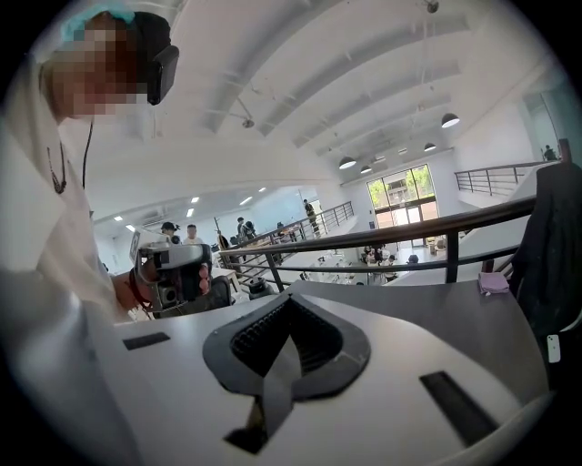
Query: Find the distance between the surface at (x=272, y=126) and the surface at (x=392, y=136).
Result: Close to 185.3 inches.
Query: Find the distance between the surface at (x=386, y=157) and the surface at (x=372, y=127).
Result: Close to 67.3 inches.
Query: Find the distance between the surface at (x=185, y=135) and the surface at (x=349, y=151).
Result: Close to 224.3 inches.
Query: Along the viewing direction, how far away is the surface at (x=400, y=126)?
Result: It's 136.8 inches away.
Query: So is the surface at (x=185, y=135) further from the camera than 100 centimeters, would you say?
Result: Yes.
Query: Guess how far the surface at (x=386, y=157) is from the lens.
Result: I'd estimate 187.3 inches.
